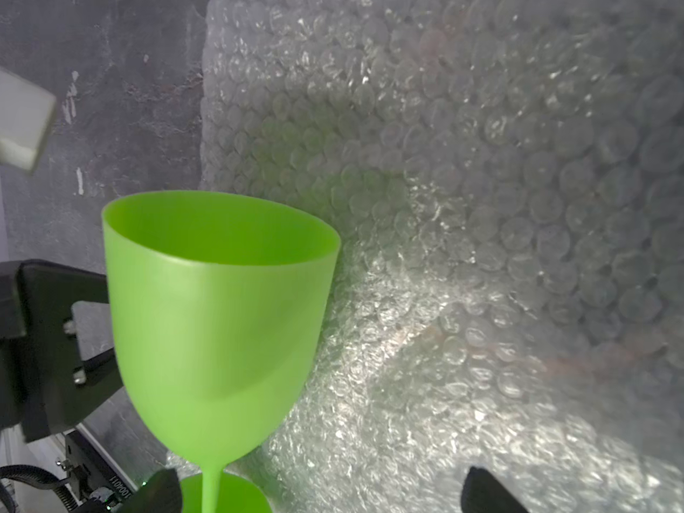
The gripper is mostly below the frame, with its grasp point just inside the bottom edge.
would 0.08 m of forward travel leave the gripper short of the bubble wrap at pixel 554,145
no
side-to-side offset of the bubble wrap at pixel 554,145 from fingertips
right 71 mm
